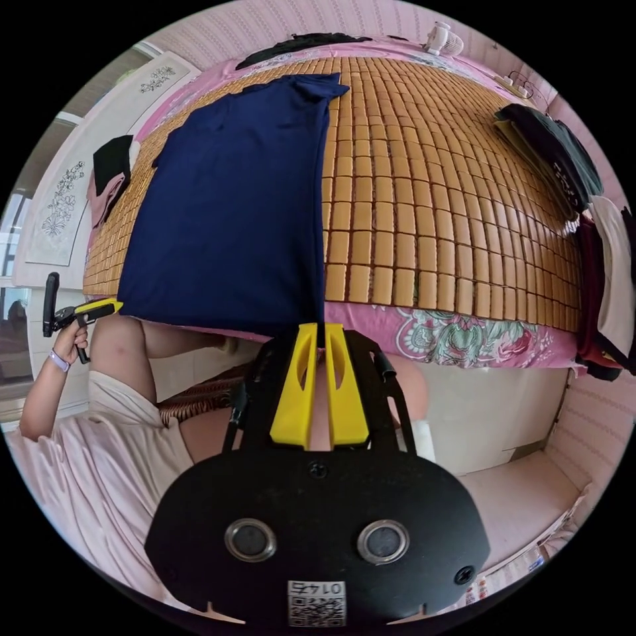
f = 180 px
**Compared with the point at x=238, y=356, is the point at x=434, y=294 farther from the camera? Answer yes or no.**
No.

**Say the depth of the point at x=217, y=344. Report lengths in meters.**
Around 0.754 m.

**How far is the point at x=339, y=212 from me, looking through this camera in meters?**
Around 0.196 m.

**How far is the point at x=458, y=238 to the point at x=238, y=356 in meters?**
Around 0.885 m.

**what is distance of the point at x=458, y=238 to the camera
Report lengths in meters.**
Around 0.168 m.

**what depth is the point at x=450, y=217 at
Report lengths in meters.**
Around 0.168 m.

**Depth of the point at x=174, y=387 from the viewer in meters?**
Around 0.949 m.

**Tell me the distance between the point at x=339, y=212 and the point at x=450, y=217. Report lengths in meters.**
Around 0.137 m.

